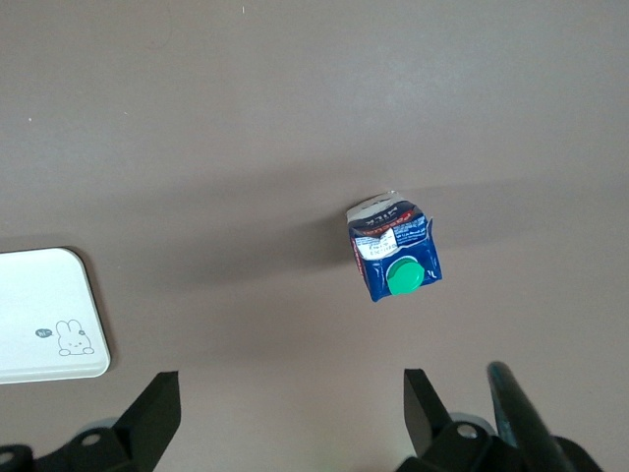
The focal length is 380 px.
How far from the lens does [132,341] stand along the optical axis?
0.600 meters

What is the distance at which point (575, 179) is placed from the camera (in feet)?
1.622

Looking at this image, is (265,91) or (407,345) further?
(407,345)

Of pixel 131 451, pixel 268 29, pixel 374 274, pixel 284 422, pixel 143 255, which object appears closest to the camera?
pixel 131 451

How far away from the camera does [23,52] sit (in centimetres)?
48.7

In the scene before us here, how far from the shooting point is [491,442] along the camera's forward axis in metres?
0.100

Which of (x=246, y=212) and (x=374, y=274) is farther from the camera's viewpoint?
(x=246, y=212)

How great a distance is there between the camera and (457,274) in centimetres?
54.1

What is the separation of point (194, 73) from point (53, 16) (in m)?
0.186

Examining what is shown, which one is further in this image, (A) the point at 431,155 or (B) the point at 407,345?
(B) the point at 407,345

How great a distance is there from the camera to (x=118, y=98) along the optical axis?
49.7 centimetres

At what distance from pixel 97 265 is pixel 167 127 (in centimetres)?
23.6

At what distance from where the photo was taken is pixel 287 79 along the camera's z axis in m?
0.480

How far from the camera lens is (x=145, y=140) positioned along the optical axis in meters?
0.511

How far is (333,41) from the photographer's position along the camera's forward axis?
464mm

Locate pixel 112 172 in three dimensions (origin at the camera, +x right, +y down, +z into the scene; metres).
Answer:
(-0.284, -0.090, 0.525)

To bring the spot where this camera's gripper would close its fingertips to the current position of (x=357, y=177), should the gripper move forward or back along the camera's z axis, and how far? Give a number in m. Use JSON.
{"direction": "forward", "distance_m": 0.346}

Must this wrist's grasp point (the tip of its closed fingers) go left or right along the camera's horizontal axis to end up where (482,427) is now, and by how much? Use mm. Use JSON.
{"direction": "right", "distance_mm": 58}

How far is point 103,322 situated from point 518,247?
0.630 m

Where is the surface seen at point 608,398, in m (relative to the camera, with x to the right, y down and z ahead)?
(0.453, 0.250, 0.585)

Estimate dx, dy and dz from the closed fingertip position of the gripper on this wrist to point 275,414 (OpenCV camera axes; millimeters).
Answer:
(-57, 233, 462)

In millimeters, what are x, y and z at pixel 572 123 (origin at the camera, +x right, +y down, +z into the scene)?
(323, -144, 475)

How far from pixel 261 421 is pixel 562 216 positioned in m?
0.553

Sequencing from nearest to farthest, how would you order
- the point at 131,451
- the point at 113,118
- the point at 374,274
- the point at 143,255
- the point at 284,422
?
1. the point at 131,451
2. the point at 374,274
3. the point at 113,118
4. the point at 143,255
5. the point at 284,422

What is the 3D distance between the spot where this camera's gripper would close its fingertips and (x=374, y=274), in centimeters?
18.7

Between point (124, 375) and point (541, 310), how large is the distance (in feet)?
2.156

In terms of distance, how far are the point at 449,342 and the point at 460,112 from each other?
331 millimetres
